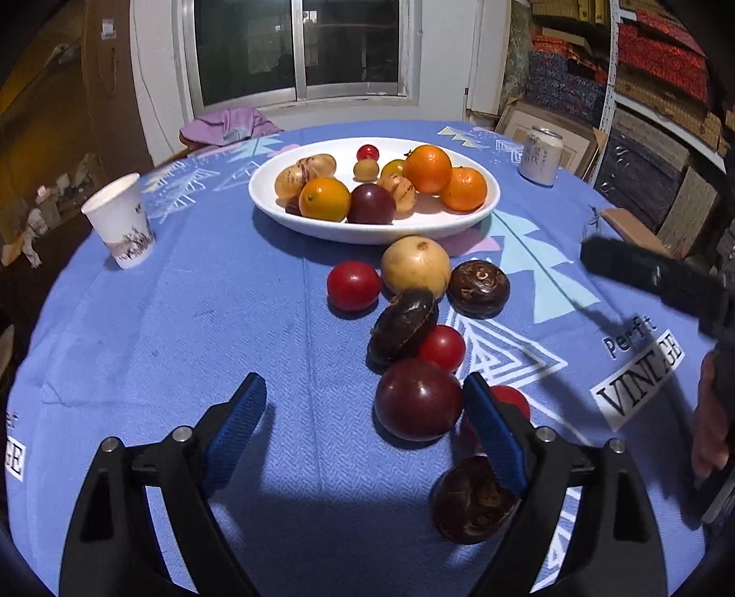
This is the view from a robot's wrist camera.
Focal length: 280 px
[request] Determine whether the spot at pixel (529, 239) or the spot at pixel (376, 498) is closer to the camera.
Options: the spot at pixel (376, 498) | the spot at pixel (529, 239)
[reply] the spot at pixel (376, 498)
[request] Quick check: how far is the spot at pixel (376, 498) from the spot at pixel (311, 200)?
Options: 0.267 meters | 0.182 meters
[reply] 0.182 meters
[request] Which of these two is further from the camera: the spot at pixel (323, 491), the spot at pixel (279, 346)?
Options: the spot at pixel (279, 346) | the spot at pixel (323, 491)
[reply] the spot at pixel (279, 346)
